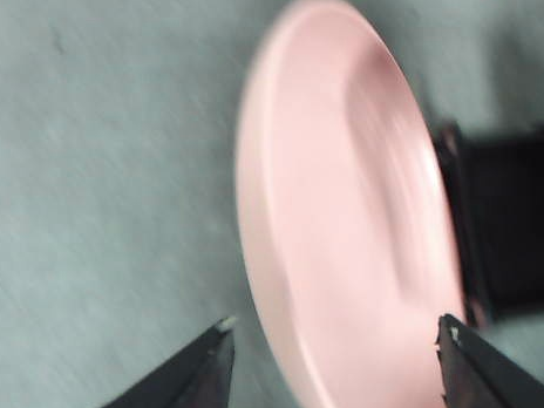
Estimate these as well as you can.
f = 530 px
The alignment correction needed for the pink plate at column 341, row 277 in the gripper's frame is 0.1 cm right and 4.7 cm down.
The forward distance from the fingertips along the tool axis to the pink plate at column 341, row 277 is 11.5 cm.
